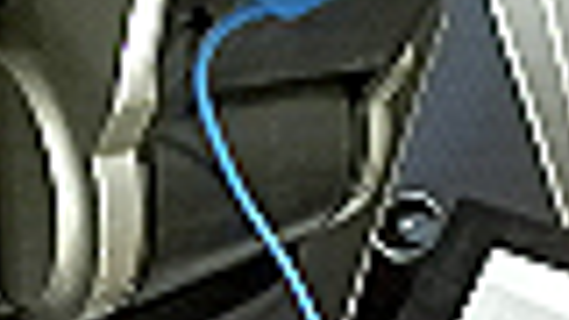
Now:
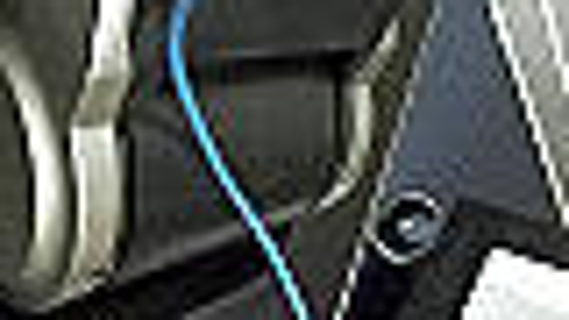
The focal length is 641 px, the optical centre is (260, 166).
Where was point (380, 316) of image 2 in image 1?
[380, 316]
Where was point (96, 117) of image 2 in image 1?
[119, 145]
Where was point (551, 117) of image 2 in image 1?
[551, 116]
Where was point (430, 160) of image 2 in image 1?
[430, 159]
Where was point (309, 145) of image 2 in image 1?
[325, 163]
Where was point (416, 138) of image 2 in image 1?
[417, 138]
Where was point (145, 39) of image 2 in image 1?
[173, 65]
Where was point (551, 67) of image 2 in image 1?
[551, 65]
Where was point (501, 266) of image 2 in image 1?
[501, 266]
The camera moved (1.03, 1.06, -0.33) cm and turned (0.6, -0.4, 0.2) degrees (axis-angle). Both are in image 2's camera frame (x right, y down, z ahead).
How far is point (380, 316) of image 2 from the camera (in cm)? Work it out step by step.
Match in image 1: (380, 316)
Lens distortion: small
With the camera's turn undone = (380, 316) rotated by (-0.6, 0.4, -0.2) degrees = (385, 323)
Disparity in y = 323 - 316 = 7 px, too small to triangulate
Estimated depth ≈ 128.3 cm
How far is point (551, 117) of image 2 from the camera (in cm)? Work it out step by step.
Match in image 1: (551, 116)
Lens distortion: small
With the camera's turn undone = (551, 116) rotated by (-0.6, 0.4, -0.2) degrees = (556, 122)
Disparity in x = 556 - 551 = 5 px, too small to triangulate
Estimated depth ≈ 158.5 cm
